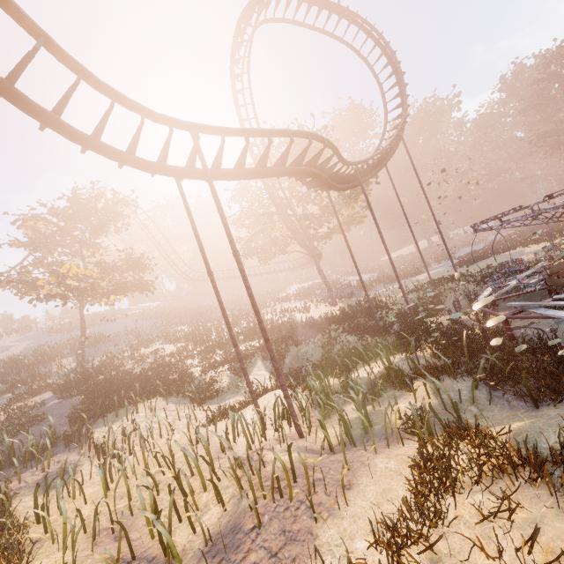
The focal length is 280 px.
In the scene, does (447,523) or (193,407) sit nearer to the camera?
(447,523)

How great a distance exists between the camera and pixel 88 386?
20.1 m

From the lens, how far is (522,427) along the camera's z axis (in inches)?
220

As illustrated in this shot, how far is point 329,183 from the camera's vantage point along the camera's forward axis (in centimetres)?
1382

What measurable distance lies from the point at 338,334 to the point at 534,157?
77085 mm

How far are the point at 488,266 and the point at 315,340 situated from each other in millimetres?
15905

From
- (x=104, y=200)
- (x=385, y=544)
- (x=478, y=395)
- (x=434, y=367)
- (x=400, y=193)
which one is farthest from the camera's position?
(x=400, y=193)

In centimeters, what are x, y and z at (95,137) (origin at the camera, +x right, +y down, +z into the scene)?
(-483, -376, 731)

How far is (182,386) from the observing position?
51.9 ft

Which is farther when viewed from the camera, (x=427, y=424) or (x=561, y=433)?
(x=427, y=424)

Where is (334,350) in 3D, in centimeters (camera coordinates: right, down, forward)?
(304, 396, 1634)

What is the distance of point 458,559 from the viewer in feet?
12.3

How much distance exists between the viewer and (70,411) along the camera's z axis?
15.9m

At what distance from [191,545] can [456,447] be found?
530cm

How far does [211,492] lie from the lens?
6574 mm

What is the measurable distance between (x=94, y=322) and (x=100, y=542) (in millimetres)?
50030

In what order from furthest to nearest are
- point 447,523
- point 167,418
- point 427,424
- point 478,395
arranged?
point 167,418 → point 478,395 → point 427,424 → point 447,523

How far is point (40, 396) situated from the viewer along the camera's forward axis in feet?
66.8

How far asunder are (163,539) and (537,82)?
75206 millimetres

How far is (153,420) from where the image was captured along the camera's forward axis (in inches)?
535

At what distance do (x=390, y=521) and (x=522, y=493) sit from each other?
204 cm

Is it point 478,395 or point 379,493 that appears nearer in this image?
point 379,493

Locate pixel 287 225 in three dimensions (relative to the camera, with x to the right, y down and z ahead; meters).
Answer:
(0.54, -5.34, 26.50)
